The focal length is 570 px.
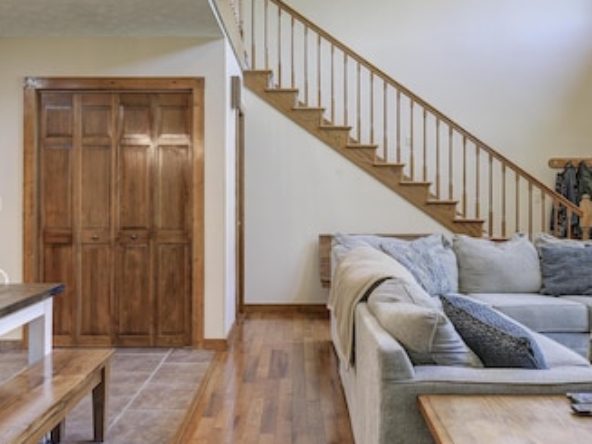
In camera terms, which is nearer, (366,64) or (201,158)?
(201,158)

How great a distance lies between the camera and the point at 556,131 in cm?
676

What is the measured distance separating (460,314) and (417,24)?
5371 millimetres

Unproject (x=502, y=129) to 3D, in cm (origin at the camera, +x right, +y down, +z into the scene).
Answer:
(249, -112, 673)

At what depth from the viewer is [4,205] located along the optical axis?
4.50m

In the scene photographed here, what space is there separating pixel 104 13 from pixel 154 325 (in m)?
2.38

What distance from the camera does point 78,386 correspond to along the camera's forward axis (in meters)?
2.51

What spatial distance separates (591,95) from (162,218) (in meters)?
5.37

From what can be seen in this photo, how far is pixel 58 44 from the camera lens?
4.45m

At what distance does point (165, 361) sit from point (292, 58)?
3.72m

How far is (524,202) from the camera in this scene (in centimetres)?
650

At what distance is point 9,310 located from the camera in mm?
2437

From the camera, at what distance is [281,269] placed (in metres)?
6.12

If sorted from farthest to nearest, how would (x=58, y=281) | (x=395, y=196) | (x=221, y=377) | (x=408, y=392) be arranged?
(x=395, y=196)
(x=58, y=281)
(x=221, y=377)
(x=408, y=392)

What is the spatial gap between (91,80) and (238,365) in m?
2.48

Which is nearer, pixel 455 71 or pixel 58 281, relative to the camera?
pixel 58 281

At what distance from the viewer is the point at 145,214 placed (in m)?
4.58

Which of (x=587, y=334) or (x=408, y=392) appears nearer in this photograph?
(x=408, y=392)

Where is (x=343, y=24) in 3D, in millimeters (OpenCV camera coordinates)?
(570, -2393, 6715)

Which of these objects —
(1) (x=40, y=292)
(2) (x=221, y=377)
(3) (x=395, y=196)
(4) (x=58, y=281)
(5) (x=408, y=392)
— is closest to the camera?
(5) (x=408, y=392)

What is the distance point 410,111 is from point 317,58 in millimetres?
1229

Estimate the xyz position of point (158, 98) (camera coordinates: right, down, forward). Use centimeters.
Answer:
(-110, -100, 452)

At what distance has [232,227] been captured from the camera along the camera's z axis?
4.92 m
